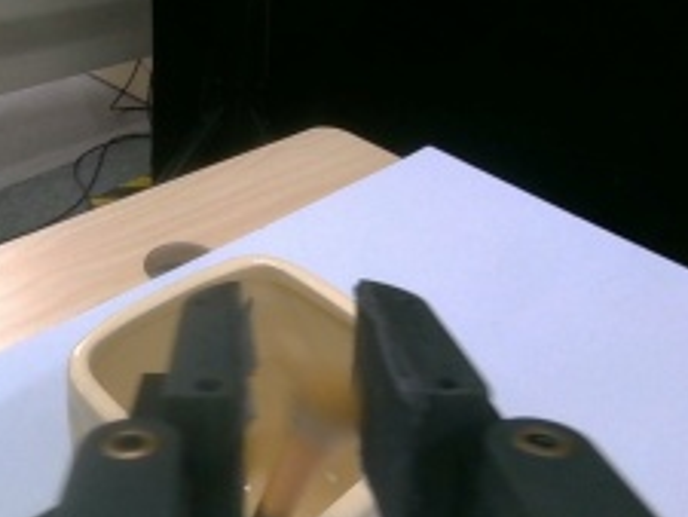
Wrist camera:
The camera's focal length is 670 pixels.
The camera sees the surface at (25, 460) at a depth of 24.7 centimeters.
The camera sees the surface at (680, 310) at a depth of 43.9 centimeters.
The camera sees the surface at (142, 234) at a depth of 42.2 centimeters.
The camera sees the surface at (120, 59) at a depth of 167.5 centimeters.
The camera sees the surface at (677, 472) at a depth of 32.6 centimeters.
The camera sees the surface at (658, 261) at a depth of 48.3 centimeters.
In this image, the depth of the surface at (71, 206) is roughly 157.6 centimeters.
